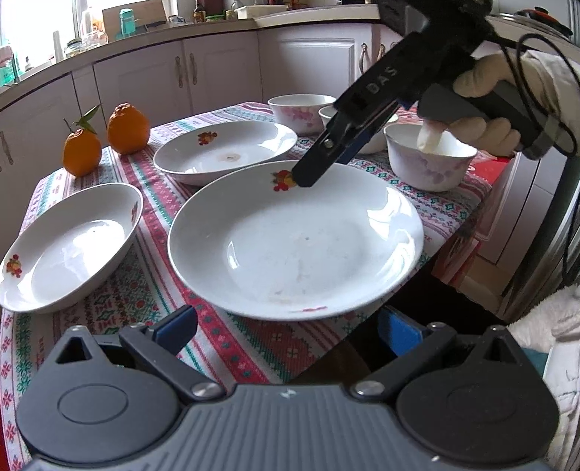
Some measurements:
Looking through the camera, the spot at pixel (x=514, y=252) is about 675 millimetres away.
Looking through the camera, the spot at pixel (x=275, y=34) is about 987 millimetres away.
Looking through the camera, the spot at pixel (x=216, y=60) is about 1015 millimetres away.
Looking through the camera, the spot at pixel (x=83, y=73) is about 669 millimetres away.
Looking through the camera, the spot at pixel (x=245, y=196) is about 239 millimetres away.
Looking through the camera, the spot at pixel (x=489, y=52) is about 470 millimetres away.
